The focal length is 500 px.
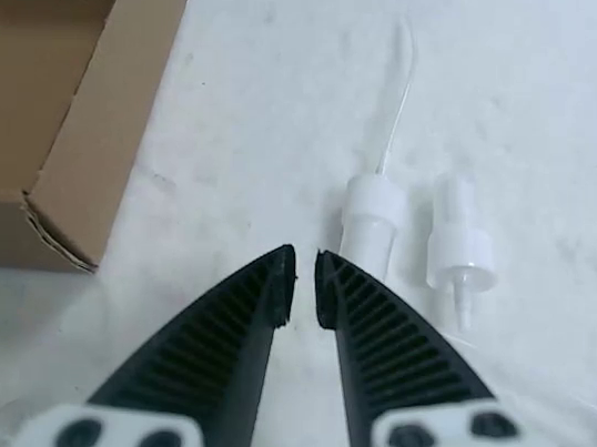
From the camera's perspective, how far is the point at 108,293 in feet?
0.620

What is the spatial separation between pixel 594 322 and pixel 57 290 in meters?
0.196

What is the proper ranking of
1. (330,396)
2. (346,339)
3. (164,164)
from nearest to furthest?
(346,339), (330,396), (164,164)

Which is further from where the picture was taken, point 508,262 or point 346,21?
point 346,21

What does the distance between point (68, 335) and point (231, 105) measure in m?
0.118

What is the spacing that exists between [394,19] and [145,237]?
172 millimetres

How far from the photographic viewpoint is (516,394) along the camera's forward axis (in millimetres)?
166

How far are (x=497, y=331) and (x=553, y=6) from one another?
19.6 cm

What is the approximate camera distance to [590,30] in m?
0.257

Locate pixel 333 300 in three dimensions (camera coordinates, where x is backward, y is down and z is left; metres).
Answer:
(-0.125, 0.019, -0.009)

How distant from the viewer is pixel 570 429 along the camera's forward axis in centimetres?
16.0

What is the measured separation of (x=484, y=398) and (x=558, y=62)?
219 millimetres

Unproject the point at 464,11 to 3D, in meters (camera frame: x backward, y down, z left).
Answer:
(-0.266, -0.116, -0.091)

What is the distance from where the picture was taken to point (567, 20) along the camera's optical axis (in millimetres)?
261

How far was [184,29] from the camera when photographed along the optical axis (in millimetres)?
262

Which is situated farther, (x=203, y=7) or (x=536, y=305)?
(x=203, y=7)

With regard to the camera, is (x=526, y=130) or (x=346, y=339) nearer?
(x=346, y=339)

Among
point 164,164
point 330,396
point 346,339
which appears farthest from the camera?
point 164,164

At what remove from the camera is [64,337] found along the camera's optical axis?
182 mm

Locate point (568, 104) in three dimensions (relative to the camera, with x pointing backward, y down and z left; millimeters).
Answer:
(-230, -56, -128)

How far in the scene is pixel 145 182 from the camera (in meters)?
0.213

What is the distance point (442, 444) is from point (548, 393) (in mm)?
116

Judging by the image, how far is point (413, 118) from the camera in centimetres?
22.8
